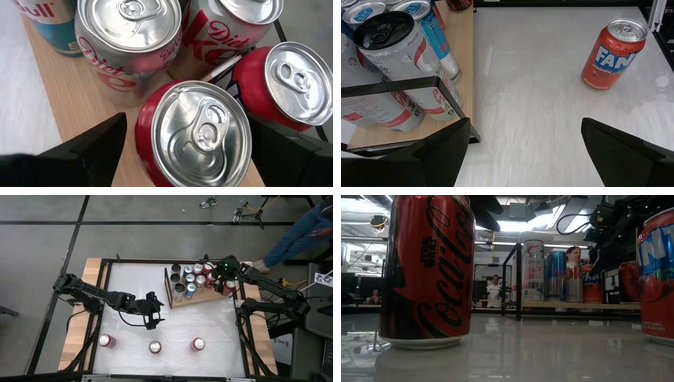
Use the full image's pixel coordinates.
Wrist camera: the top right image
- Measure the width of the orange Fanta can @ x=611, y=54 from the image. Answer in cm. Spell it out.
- six centimetres
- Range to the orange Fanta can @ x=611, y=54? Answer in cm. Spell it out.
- twenty-six centimetres
